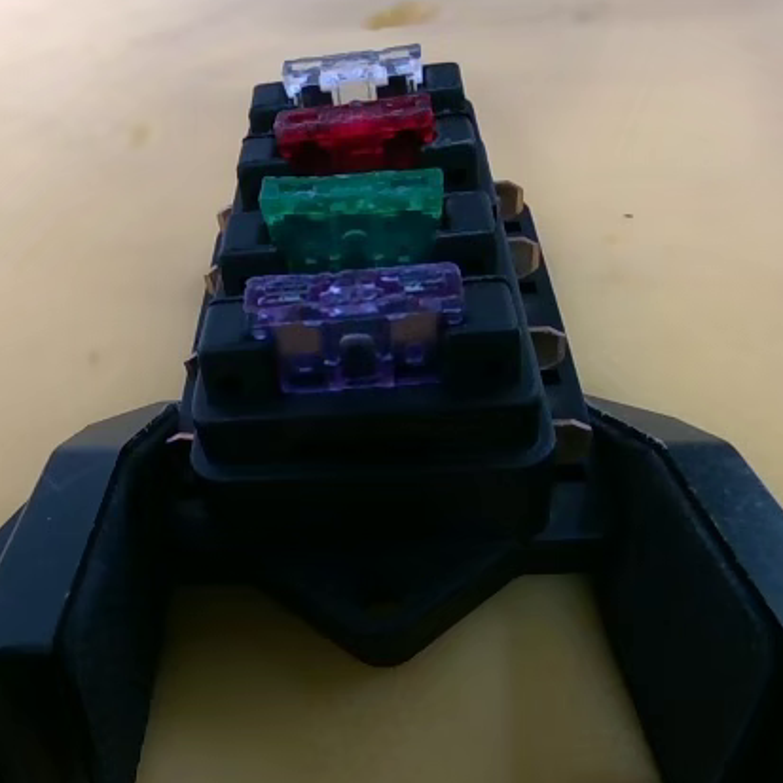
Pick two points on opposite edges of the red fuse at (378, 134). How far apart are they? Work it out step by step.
Actual size ≈ 2.4 cm
Endpoints: (279, 147), (433, 128)
Size in pixels = √((433 − 279)² + (147 − 128)²) = 155 px
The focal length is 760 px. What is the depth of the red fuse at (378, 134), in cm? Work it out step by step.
Depth = focal length × actual size / size in pixels = 760 × 2.4 / 155 = 11.8 cm
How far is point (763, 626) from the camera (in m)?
0.058
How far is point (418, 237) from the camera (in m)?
0.097
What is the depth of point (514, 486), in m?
0.077
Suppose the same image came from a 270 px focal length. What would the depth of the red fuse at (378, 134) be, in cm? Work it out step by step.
Depth = focal length × actual size / size in pixels = 270 × 2.4 / 155 = 4.2 cm
